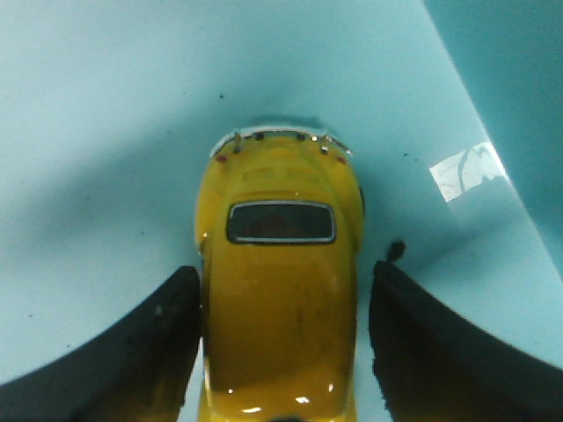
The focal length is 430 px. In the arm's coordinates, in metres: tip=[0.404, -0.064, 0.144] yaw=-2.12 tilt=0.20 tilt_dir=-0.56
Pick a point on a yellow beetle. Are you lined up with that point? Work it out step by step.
Yellow beetle: pixel (279, 289)
Going straight down, the gripper lands at: (280, 316)
Error right in the image ≈ -0.001 m
Error up in the image ≈ 0.013 m
Image right, in the arm's axes = (cos(yaw), sin(yaw)) = (cos(-2.12), sin(-2.12)) = (-0.522, -0.853)
Image up, in the arm's axes = (-sin(yaw), cos(yaw)) = (0.853, -0.522)
Move = error right × image right + error up × image up = -0.001 × (-0.522, -0.853) + 0.013 × (0.853, -0.522) = (0.012, -0.006) m
Target = tip + move = (0.404, -0.064) + (0.012, -0.006) = (0.416, -0.070) m
Distance to move = √(0.012² + (-0.006)²) = 0.013 m
Lined up (within 0.02 m)? 0.013 < 0.02, so yes
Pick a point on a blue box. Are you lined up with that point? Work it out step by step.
Blue box: pixel (105, 105)
Going straight down, the gripper lands at: (280, 316)
Error right in the image ≈ -0.053 m
Error up in the image ≈ 0.054 m
Image right, in the arm's axes = (cos(yaw), sin(yaw)) = (cos(-2.12), sin(-2.12)) = (-0.522, -0.853)
Image up, in the arm's axes = (-sin(yaw), cos(yaw)) = (0.853, -0.522)
Move = error right × image right + error up × image up = -0.053 × (-0.522, -0.853) + 0.054 × (0.853, -0.522) = (0.074, 0.017) m
Target = tip + move = (0.404, -0.064) + (0.074, 0.017) = (0.478, -0.047) m
Distance to move = √(0.074² + 0.017²) = 0.076 m
Lined up (within 0.02 m)? 0.076 ≥ 0.02, so no
